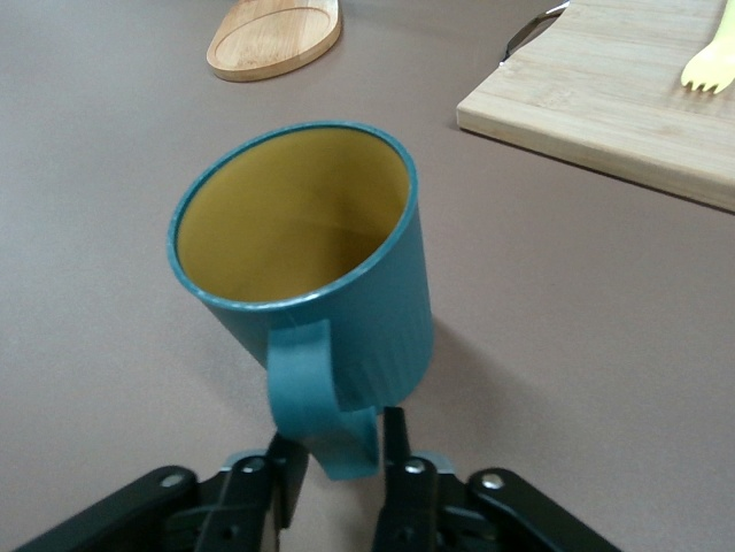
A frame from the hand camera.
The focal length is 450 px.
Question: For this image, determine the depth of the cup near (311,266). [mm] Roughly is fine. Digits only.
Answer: 214

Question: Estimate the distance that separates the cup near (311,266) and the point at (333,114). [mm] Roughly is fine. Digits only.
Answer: 183

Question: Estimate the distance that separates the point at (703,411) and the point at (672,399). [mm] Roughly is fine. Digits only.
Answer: 10

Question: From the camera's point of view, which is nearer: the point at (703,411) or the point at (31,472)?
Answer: point at (703,411)

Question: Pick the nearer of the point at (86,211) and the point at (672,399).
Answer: point at (672,399)

